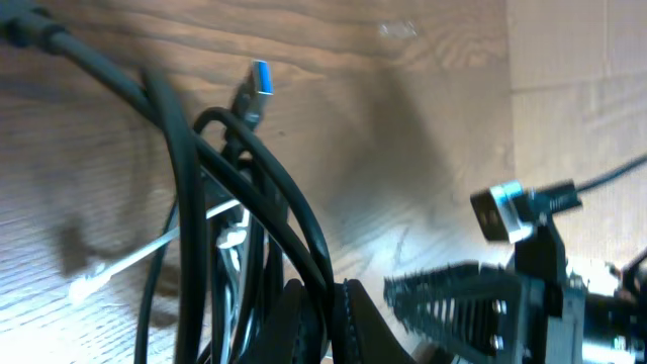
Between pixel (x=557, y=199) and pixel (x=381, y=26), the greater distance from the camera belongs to pixel (x=381, y=26).
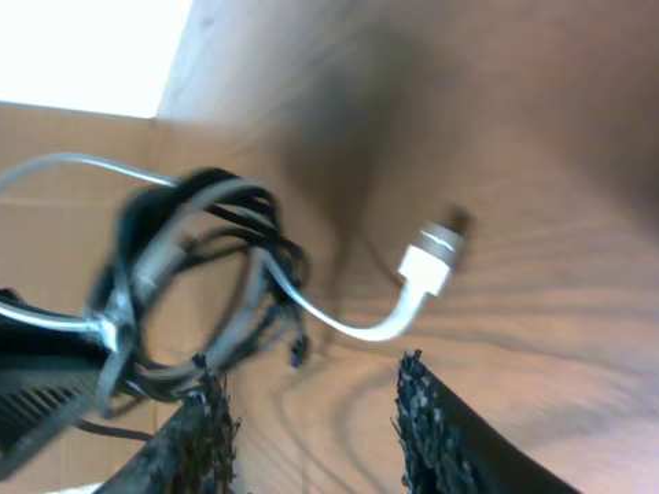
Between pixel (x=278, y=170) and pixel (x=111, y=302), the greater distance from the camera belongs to pixel (x=278, y=170).
